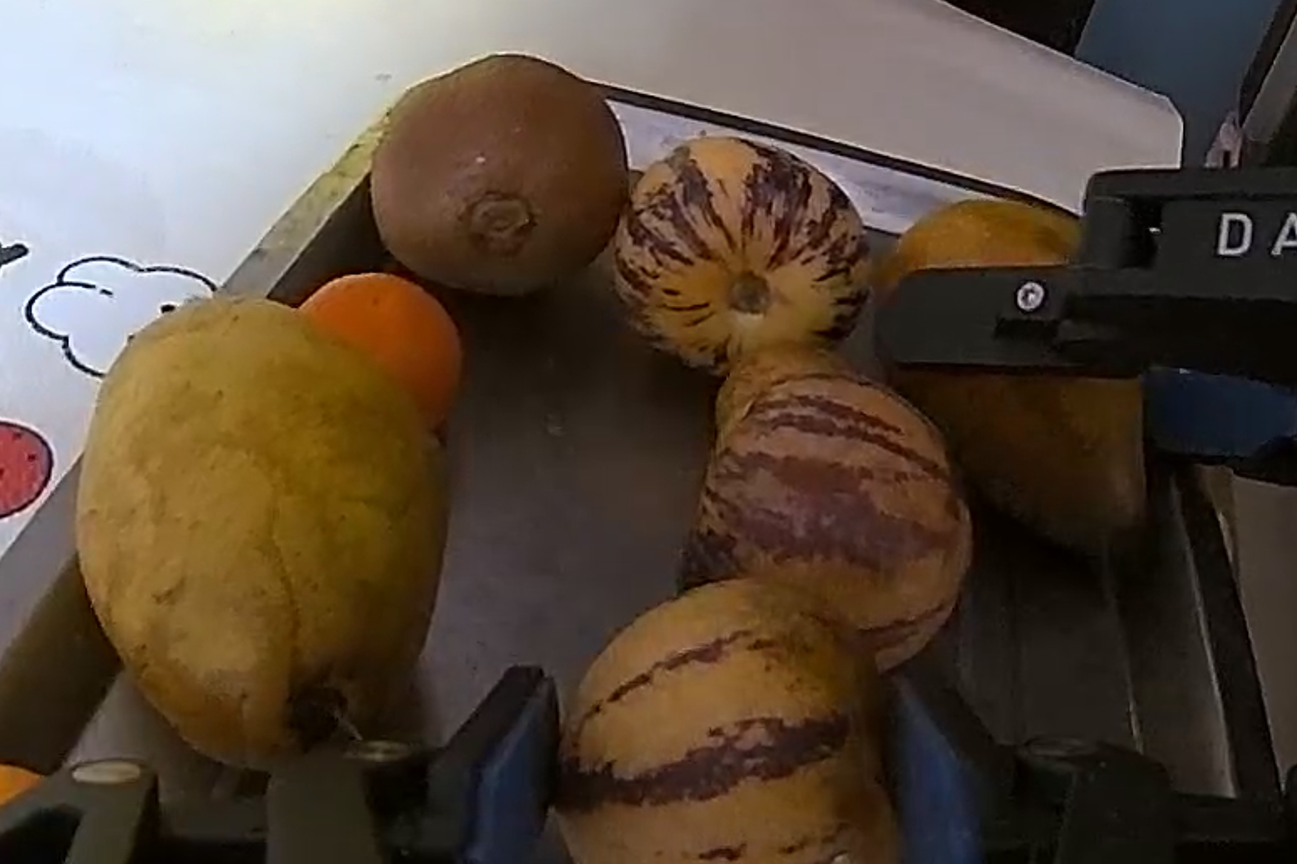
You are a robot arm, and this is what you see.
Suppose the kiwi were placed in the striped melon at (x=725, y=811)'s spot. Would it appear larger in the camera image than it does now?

yes

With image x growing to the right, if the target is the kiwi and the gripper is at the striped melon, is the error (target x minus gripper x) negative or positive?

negative

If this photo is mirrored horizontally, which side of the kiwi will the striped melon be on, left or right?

left

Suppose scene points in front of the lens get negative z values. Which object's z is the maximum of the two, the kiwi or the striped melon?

the striped melon

